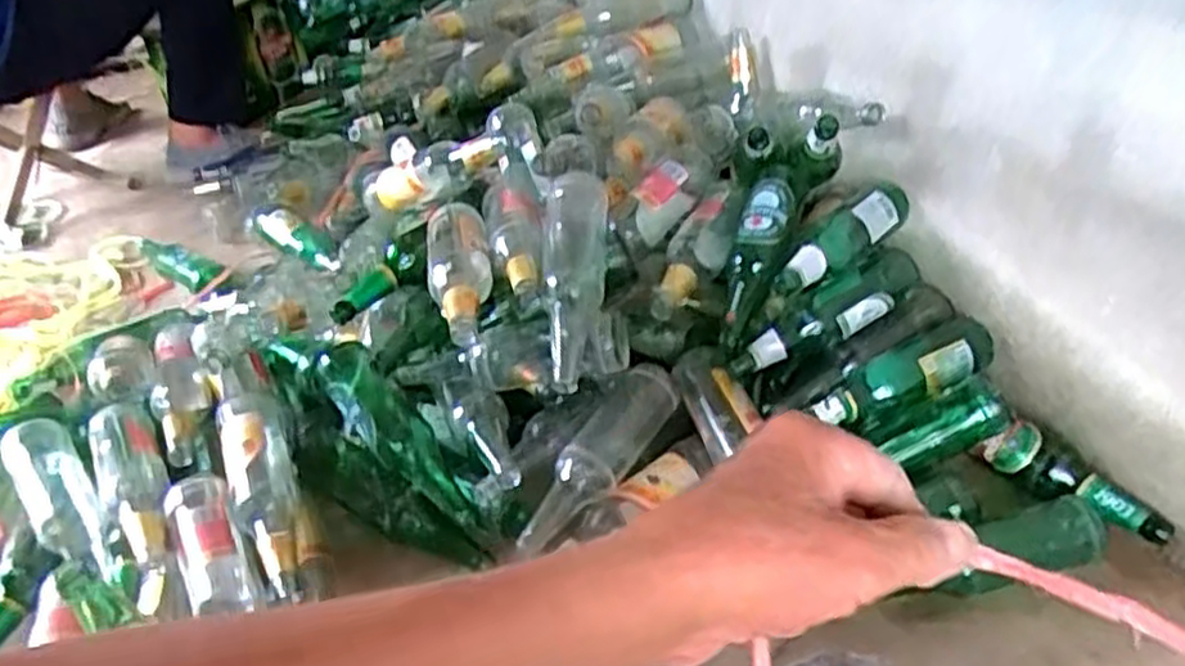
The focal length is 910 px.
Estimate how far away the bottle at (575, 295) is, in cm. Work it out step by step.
Opposite edges: (572, 171), (572, 392)
Actual size ≈ 24.1 cm
Size in the image = 392 − 171 = 221 px
Depth = focal length × actual size / size in the image = 910 × 24.1 / 221 = 99.2 cm
